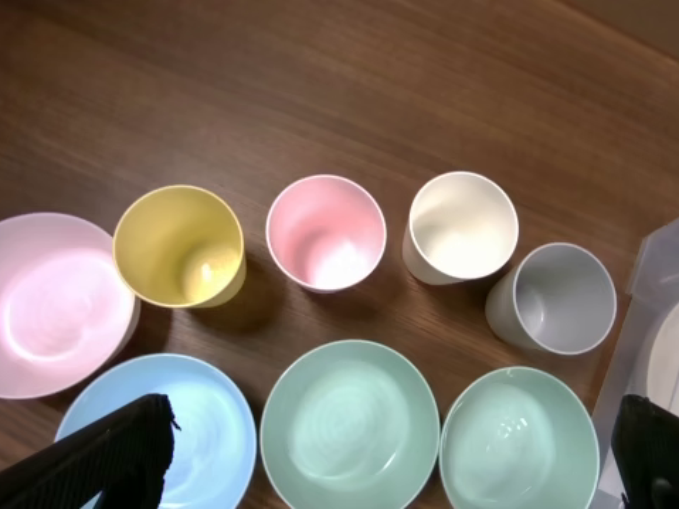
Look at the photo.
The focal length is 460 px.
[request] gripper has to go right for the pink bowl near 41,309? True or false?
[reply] false
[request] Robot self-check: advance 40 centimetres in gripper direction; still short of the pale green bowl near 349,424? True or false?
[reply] false
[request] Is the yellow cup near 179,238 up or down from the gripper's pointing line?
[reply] To aim directly at the yellow cup near 179,238, the end effector must shift, in its own frame, down.
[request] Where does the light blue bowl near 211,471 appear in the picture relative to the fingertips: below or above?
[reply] In the picture, the light blue bowl near 211,471 is below the fingertips.
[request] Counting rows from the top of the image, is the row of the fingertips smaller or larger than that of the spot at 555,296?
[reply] The row number is larger for the fingertips.
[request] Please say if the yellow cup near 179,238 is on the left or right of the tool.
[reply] Going by the photo, left.
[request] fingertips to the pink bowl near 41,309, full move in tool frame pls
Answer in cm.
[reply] In the end effector's own frame, reaching the pink bowl near 41,309 takes a move of 26 centimetres left, 11 centimetres down and 21 centimetres forward.
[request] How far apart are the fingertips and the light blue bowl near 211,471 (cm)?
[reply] 29 centimetres in a straight line.
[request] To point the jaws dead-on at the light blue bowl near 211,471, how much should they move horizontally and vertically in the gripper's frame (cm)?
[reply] In the tool frame, pointing the fingers straight at the light blue bowl near 211,471 calls for a shift of 13 centimetres left and 21 centimetres down.
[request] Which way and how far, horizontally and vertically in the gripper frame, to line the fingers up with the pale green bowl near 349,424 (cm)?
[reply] In gripper coordinates, pointing the fingers straight at the pale green bowl near 349,424 calls for a shift of 4 centimetres left and 20 centimetres down.
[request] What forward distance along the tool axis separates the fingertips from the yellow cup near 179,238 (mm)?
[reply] 238 millimetres from the fingertips.
